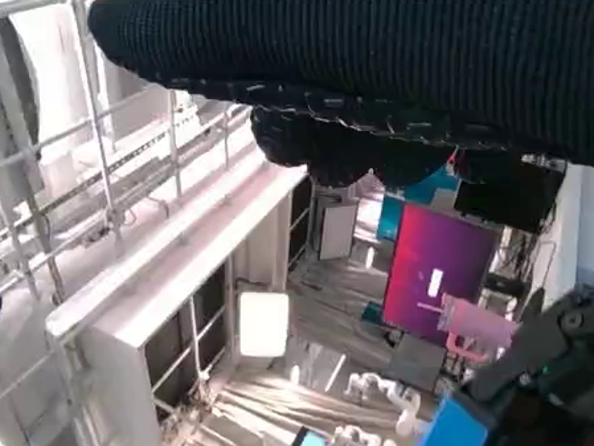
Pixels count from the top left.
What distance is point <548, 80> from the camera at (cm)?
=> Its depth is about 9.3 centimetres.
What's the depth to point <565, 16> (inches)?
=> It's roughly 3.5 inches from the lens.
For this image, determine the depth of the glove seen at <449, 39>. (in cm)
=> It's 9.9 centimetres away.
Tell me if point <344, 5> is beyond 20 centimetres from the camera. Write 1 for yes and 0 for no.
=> 0
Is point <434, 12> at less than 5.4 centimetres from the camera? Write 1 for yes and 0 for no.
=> 0
